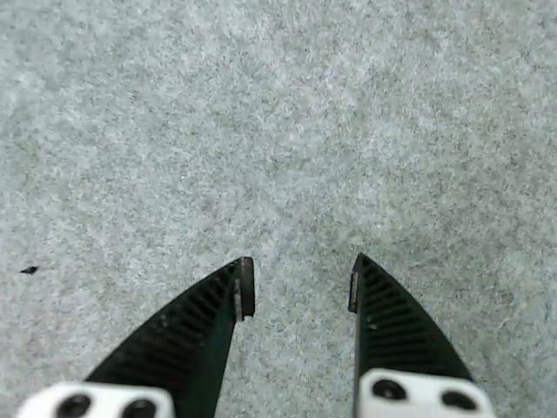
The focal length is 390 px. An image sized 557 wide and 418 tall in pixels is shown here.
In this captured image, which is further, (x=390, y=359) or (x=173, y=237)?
(x=173, y=237)

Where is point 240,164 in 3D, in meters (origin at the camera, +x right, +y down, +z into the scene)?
(-0.013, -0.020, 0.193)

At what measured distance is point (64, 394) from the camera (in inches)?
2.83

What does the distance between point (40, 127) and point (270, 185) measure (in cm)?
11.2

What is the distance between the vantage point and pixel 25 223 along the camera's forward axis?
0.610ft

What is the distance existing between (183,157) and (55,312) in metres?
0.09

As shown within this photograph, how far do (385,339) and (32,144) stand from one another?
0.584 ft

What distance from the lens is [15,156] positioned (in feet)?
0.61

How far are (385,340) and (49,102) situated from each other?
0.596ft

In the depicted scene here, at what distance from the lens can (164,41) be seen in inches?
7.60

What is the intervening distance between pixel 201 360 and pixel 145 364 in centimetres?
1.1

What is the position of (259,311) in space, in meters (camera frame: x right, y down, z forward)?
(-0.004, 0.051, 0.189)

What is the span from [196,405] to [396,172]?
15.4 cm

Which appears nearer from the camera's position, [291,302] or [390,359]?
[390,359]

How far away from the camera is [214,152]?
0.630ft

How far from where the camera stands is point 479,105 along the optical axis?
0.663 feet

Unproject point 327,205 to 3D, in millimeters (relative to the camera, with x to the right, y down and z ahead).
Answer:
(30, 0, 194)

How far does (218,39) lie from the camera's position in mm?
195

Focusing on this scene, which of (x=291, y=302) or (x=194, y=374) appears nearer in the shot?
(x=194, y=374)

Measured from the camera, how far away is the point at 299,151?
0.20 meters

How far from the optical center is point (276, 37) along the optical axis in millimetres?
197
